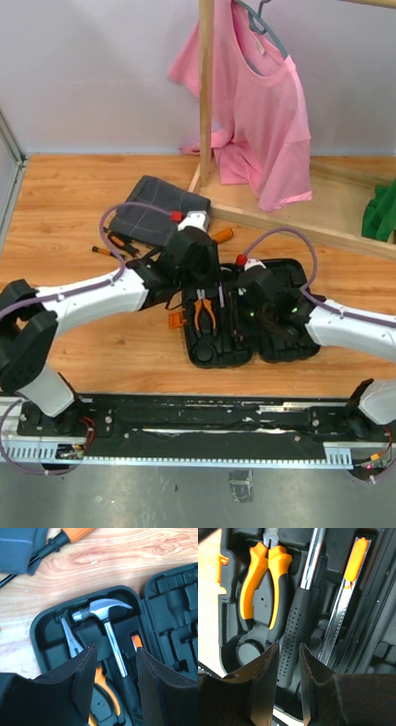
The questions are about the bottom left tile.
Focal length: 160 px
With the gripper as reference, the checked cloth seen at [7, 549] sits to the left.
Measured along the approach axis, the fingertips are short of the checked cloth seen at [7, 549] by 0.09 m.
